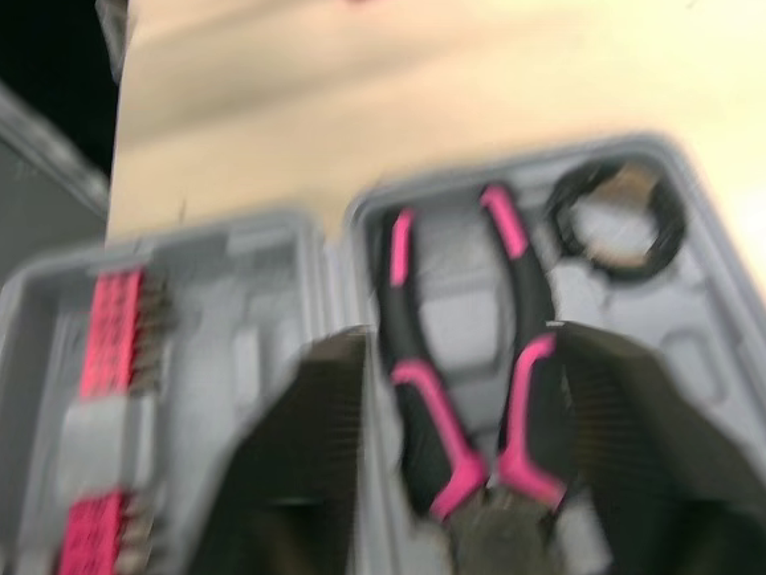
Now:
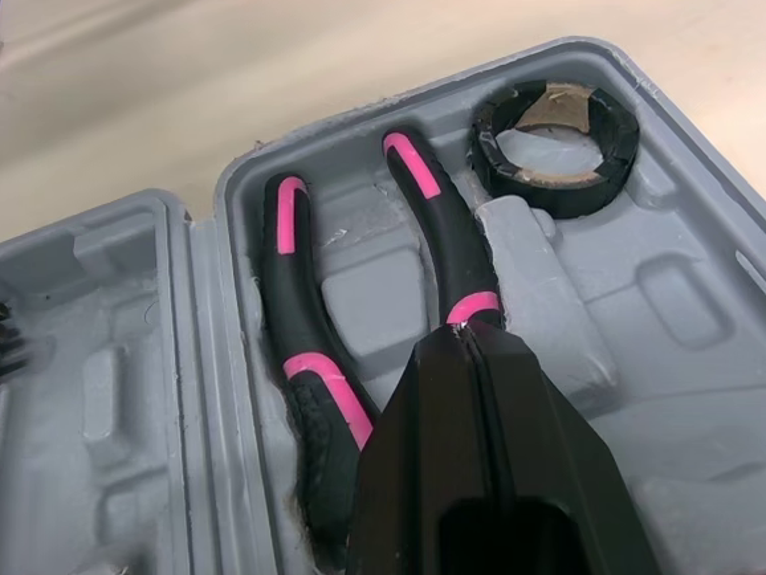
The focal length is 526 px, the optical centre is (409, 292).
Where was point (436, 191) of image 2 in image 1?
[521, 253]
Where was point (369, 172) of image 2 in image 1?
[462, 216]
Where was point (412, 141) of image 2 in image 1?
[505, 203]
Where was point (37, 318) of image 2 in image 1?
[184, 292]
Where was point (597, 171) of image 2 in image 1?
[645, 256]
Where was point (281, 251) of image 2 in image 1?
[395, 278]
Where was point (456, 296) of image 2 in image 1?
[529, 341]
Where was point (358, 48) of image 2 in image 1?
[457, 90]
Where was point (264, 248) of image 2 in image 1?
[379, 272]
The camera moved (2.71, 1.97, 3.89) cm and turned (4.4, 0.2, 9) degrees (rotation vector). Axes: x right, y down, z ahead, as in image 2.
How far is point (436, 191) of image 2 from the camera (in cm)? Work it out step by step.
Match in image 1: (521, 253)
Lens distortion: small
With the camera's turn undone = (521, 253) rotated by (-4.4, -0.2, -9) degrees = (514, 277)
Disparity in y = 277 - 191 = 86 px
Pixels from centre = 277 - 292 = -15 px
Depth = (focal length * move down - pixels from centre * move ahead) / disparity = (526 * 1.97 - (-15) * 3.89) / 86 = (1036.22 - (-58.35)) / 86 = 1094.57 / 86 = 12.7 cm
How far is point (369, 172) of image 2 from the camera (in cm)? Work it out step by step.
Match in image 1: (462, 216)
Lens distortion: small
With the camera's turn undone = (462, 216) rotated by (-4.4, -0.2, -9) degrees = (450, 250)
Disparity in x = 450 - 369 = 81 px
Pixels from centre = 450 - 409 = 41 px
Depth = (focal length * move right - pixels from centre * move ahead) / disparity = (526 * 2.71 - 41 * 3.89) / 81 = (1425.46 - 159.49) / 81 = 1265.97 / 81 = 15.6 cm
